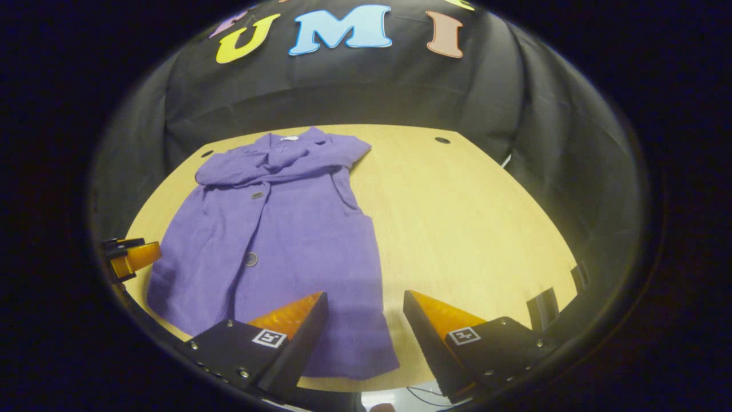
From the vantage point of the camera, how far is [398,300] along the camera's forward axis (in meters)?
0.175

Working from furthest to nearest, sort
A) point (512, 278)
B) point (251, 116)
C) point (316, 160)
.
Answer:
1. point (251, 116)
2. point (316, 160)
3. point (512, 278)

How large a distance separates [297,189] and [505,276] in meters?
0.356

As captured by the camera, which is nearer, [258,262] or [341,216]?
[258,262]

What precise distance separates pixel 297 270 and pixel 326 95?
2.043ft

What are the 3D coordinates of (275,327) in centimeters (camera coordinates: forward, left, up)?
(7.7, 5.5, -7.9)

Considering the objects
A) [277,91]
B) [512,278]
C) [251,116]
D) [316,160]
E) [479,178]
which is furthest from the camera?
[251,116]

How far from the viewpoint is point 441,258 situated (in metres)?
0.215

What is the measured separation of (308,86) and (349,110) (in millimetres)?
186

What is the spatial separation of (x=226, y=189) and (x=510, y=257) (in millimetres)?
514

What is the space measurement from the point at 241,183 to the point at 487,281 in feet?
1.428

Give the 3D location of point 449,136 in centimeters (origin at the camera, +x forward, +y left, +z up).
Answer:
(56.8, -29.9, 30.9)

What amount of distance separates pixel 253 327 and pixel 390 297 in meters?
0.147

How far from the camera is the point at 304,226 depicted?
23.3 centimetres

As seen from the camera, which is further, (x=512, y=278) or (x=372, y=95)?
(x=372, y=95)

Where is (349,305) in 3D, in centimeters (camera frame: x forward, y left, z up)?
(16.3, 1.8, -11.0)

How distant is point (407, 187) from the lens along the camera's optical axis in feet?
1.052

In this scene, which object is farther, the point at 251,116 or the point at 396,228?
the point at 251,116

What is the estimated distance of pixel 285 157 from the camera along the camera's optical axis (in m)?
0.302

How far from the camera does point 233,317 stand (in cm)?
12.8

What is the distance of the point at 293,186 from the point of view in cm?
29.0

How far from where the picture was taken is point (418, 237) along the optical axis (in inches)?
9.44

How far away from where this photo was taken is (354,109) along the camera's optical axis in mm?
557
